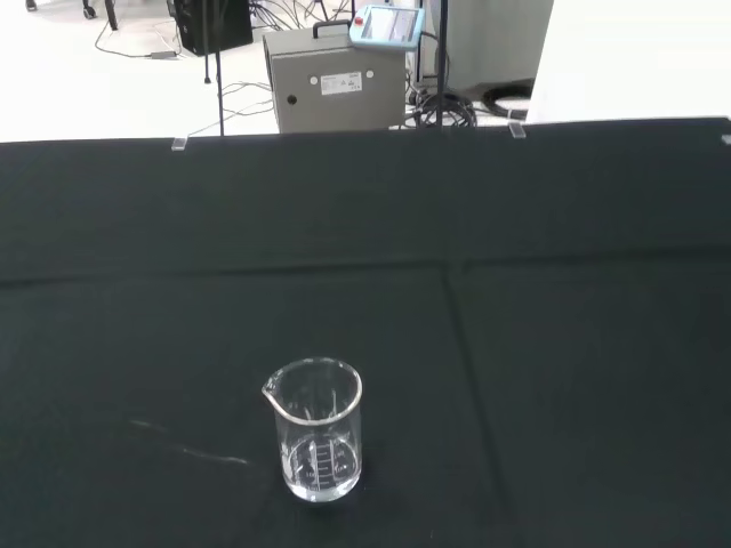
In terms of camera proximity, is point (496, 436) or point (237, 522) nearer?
point (237, 522)

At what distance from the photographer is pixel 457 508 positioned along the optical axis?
1.778 ft

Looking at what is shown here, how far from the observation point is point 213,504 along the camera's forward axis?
0.546m

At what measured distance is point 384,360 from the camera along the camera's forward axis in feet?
2.192

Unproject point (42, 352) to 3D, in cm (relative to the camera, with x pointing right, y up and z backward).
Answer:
(-31.5, -7.5, -68.2)

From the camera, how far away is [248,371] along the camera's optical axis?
25.90 inches

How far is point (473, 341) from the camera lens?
2.254 ft

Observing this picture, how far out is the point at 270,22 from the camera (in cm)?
347.5

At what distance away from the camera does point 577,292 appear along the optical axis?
746mm

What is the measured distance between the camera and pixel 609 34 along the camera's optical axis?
1516 millimetres

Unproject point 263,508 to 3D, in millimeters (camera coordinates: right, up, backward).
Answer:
(-81, -181, -543)

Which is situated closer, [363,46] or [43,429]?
[43,429]

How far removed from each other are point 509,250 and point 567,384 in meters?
0.209

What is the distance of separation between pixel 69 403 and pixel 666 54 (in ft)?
4.143

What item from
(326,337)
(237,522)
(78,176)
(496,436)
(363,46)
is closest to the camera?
(237,522)

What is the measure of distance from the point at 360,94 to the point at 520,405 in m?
1.874

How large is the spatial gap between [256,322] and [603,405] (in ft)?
1.121

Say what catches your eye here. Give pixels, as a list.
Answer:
- single upright beaker (316,429)
